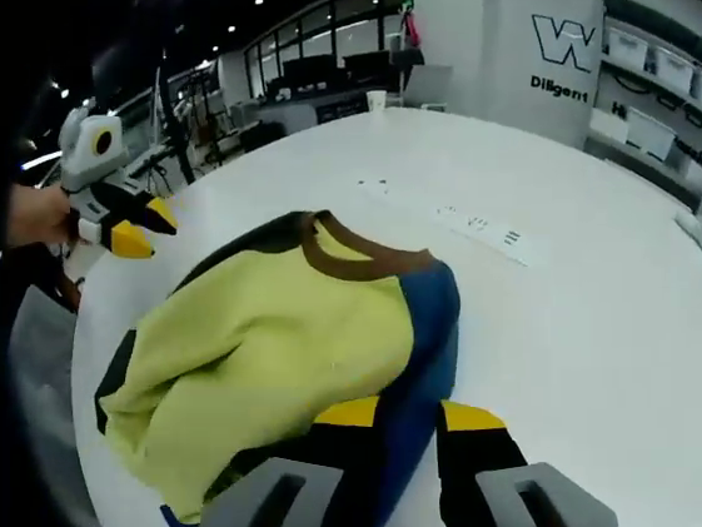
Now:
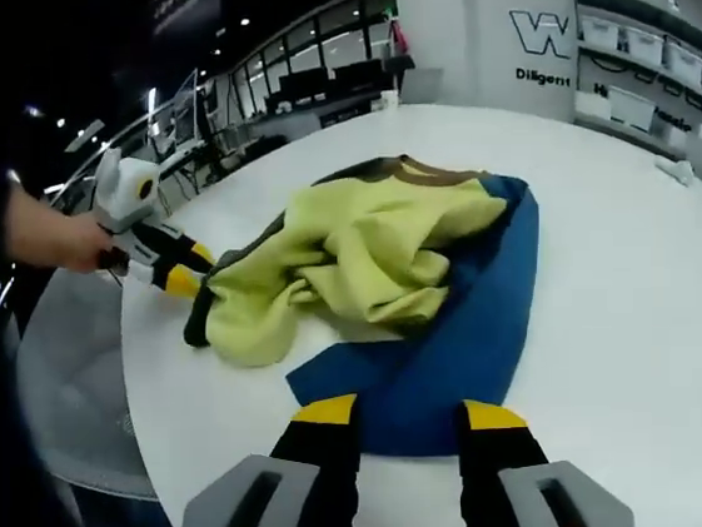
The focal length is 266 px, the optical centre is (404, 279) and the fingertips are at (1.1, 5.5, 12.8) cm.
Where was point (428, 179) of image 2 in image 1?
[341, 267]
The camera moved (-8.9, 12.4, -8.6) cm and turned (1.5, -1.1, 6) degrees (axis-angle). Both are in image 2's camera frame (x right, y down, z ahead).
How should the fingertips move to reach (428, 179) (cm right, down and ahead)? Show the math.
Match in image 1: (341, 267)
Lens distortion: small
Without the rotation = (341, 267) rotated by (-1.5, 1.1, -6) degrees = (346, 280)
Parallax in y = 280 - 179 = 101 px
Pixels from centre = 280 - 279 = 1 px
Depth = (focal length · move down - pixels from centre · move ahead) / parallax = (266 · 12.4 - 1 · (-8.6)) / 101 = (3298.4 - (-8.6)) / 101 = 3307 / 101 = 32.7 cm
Right of the camera ≈ 3.1 cm
Down from the camera ≈ -13.0 cm
From the fingertips = (right, down, depth) - fingertips = (3.1, -13.0, 32.7) - (1.1, 5.5, 12.8) = (2.0, -18.5, 19.9) cm
If I closed now, would that point be between the fingertips? no
